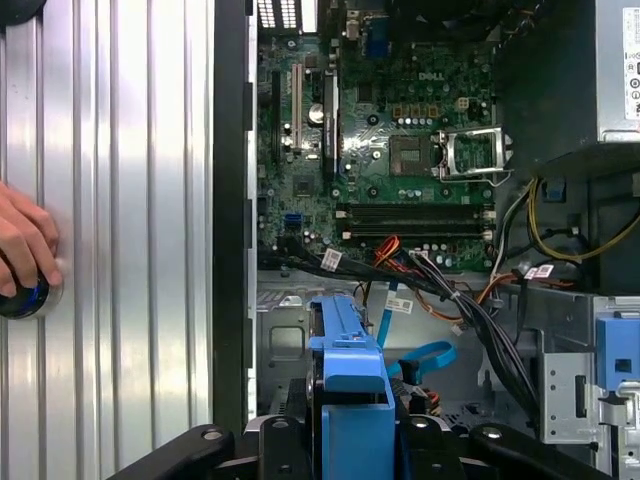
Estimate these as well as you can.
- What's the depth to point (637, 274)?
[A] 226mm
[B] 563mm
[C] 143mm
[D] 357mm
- D
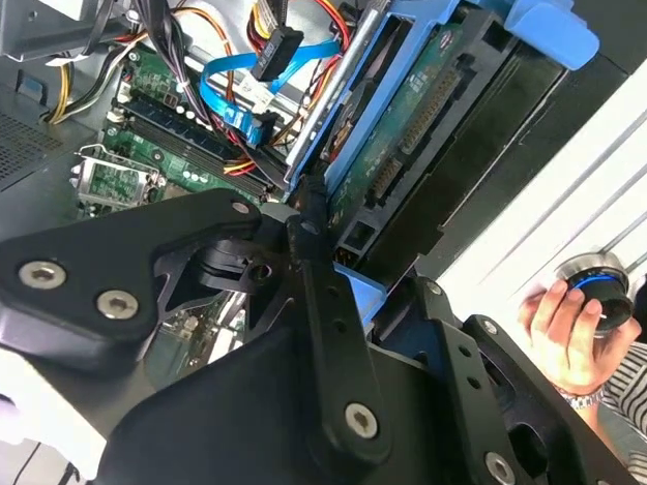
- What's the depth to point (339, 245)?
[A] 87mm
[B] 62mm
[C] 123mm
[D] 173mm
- C
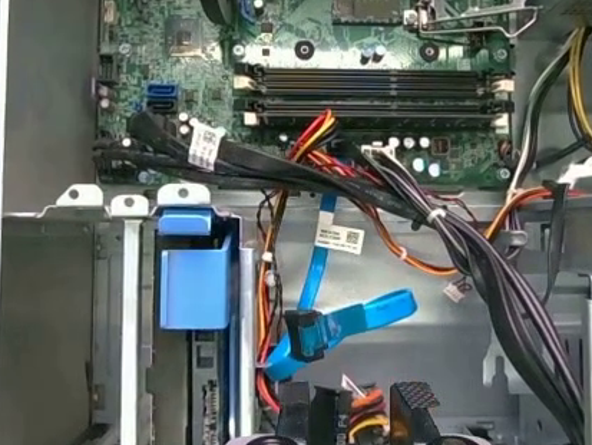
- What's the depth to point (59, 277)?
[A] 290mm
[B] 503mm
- A
